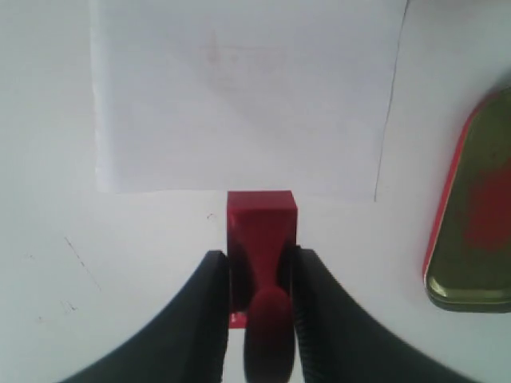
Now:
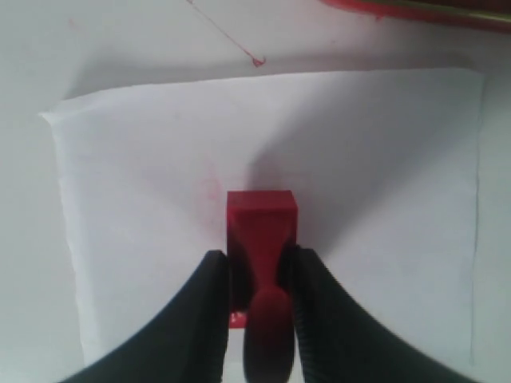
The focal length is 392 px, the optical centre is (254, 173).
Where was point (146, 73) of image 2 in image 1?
out of view
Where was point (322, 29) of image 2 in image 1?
out of view
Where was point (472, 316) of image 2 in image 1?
[382, 173]
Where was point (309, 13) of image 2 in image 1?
out of view
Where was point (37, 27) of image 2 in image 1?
out of view
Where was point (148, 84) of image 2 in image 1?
out of view
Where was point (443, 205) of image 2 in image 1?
[374, 92]
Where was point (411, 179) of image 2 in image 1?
[355, 71]
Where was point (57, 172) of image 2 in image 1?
[86, 37]
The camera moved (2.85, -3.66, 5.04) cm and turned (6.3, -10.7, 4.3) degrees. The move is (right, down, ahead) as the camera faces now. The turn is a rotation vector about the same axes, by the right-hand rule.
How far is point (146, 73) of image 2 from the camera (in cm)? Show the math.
In image 1: out of view, so can't triangulate
Depth by eye ~ 13.5 cm
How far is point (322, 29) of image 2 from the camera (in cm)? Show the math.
In image 1: out of view, so can't triangulate
Depth by eye ~ 13.1 cm
